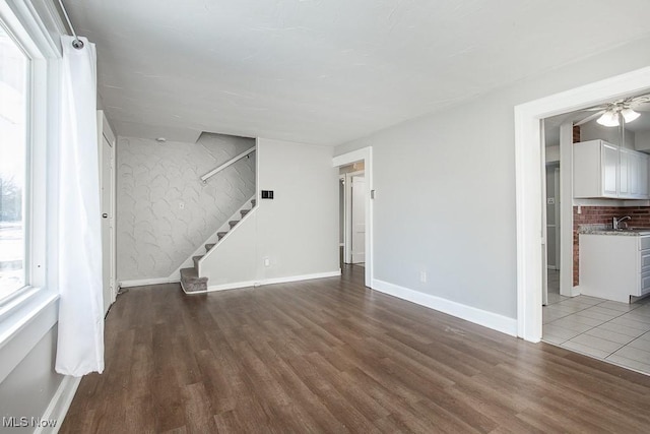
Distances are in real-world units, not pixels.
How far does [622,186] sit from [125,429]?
6393 millimetres

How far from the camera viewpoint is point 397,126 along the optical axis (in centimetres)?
428

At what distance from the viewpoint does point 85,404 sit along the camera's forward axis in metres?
1.89

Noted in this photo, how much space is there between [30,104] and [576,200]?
236 inches

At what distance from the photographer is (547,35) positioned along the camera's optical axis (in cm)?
211

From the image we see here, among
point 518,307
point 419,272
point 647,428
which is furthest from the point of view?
point 419,272

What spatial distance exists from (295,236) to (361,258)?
8.63ft

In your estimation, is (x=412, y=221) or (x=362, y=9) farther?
(x=412, y=221)

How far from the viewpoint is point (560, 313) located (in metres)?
3.59

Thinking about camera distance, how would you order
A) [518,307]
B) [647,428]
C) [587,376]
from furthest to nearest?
[518,307], [587,376], [647,428]

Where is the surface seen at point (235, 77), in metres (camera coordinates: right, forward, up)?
(-0.81, 2.76, 1.26)

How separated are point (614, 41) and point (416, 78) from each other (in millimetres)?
1375

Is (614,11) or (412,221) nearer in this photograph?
(614,11)

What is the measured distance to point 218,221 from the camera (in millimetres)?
5699

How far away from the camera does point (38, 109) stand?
168 cm

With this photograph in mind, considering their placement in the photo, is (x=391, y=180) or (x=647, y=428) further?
(x=391, y=180)

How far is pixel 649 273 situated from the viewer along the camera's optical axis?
13.4 ft

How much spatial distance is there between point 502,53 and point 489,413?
2513 millimetres

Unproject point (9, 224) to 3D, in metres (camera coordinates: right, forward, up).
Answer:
(-1.53, 1.48, -0.03)

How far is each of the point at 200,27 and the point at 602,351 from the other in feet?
13.1

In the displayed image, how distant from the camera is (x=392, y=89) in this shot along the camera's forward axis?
120 inches

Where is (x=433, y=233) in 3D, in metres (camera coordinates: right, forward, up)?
(1.34, 3.78, -0.20)

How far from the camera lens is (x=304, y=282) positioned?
5242mm
